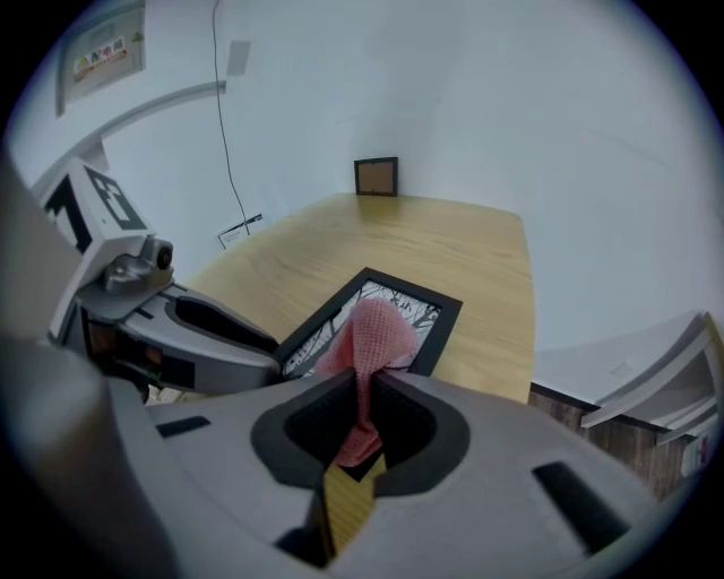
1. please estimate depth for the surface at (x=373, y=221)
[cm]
~33.9cm
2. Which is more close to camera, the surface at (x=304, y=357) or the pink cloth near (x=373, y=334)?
the pink cloth near (x=373, y=334)
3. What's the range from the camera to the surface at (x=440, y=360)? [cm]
~12.3cm
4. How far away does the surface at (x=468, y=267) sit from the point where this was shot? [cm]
~19.7cm
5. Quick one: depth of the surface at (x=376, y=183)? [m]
~0.474m
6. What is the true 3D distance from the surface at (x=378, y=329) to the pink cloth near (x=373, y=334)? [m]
~0.004m
